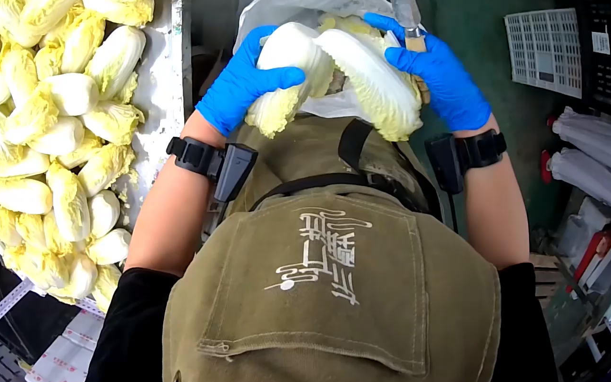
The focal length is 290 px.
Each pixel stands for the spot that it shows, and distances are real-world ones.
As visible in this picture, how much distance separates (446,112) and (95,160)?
57.5 centimetres

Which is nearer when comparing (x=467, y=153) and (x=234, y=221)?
(x=234, y=221)

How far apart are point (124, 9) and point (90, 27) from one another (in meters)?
0.074

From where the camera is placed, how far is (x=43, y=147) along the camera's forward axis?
0.382m

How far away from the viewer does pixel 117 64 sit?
0.382 metres

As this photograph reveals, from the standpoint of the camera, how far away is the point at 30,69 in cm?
31.8

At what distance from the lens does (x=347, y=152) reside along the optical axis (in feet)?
1.140

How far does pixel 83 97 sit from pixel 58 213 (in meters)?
0.248

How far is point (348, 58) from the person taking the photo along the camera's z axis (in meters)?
0.273

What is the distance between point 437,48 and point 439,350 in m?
0.293

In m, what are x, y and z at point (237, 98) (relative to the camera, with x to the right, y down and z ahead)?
(-0.072, -0.100, 0.298)

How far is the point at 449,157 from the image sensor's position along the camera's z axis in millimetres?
307

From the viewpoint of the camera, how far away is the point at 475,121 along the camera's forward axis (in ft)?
0.924

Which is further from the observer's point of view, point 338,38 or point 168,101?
point 168,101

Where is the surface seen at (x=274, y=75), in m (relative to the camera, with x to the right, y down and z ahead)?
(-0.028, -0.117, 0.281)

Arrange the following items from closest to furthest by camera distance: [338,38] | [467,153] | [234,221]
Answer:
[234,221]
[338,38]
[467,153]

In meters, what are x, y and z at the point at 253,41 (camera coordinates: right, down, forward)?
(-0.055, -0.175, 0.306)

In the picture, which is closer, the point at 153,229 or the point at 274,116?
the point at 153,229

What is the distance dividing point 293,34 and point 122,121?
0.335 meters

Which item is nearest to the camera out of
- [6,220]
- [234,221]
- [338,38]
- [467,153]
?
[234,221]

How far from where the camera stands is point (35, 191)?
15.78 inches

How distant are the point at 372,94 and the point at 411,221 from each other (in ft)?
0.437

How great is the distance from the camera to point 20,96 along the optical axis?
31.6cm
